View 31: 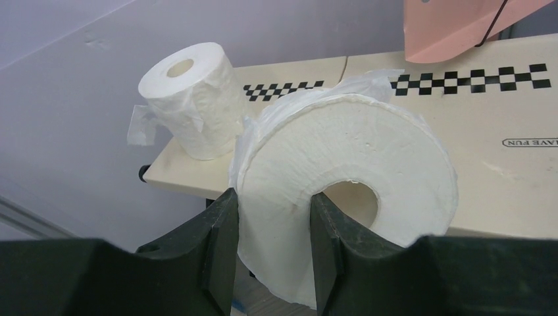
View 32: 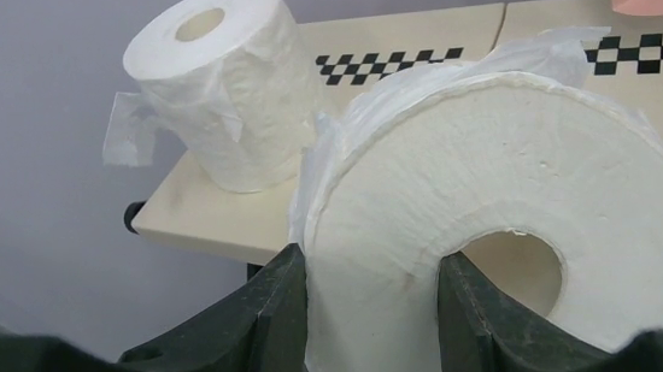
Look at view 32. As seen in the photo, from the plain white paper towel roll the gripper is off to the right.
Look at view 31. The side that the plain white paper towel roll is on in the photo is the left.
